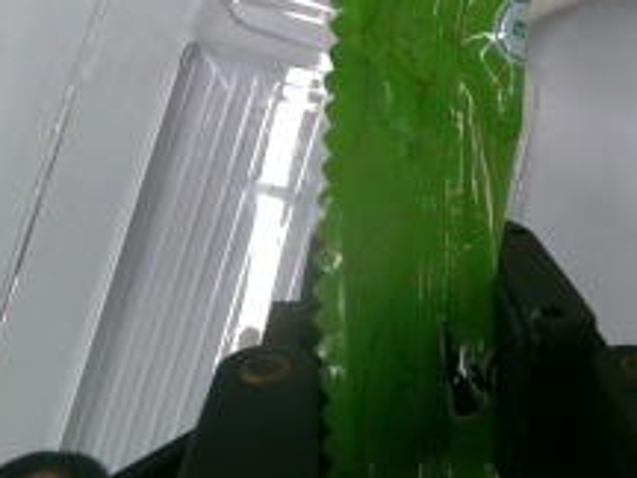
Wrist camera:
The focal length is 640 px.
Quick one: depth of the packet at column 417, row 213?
8.0 centimetres.
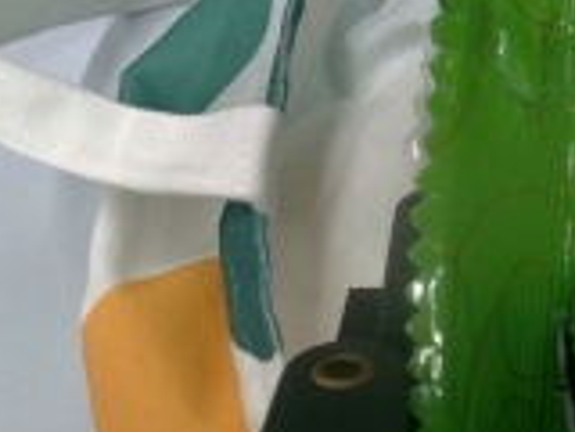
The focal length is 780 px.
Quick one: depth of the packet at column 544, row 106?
7.7 centimetres.
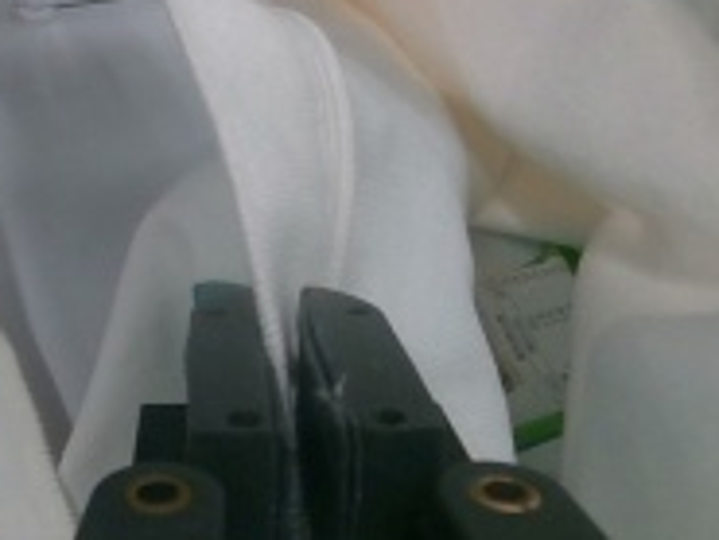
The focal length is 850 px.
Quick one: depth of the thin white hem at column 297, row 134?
12.4 centimetres.
